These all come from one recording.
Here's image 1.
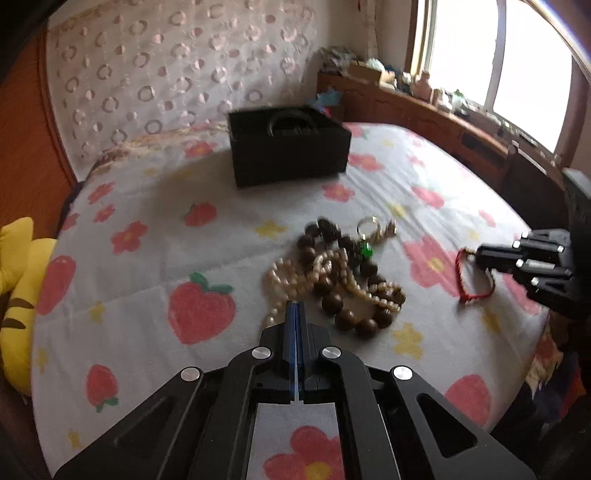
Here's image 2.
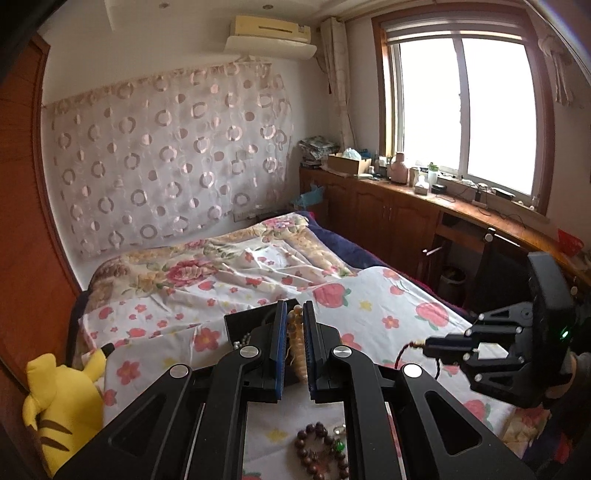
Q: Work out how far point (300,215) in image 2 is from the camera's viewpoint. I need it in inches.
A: The depth is 60.6 inches.
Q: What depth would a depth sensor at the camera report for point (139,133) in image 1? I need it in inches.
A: Approximately 56.2 inches.
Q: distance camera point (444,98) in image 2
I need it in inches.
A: It's about 48.3 inches away.
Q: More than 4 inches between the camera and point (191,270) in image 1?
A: Yes
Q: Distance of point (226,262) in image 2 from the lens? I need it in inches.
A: Approximately 44.5 inches.
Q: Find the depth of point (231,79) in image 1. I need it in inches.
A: Approximately 59.1 inches.
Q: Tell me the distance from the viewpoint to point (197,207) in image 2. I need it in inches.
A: The camera is 76.1 inches from point (197,207) in image 2.
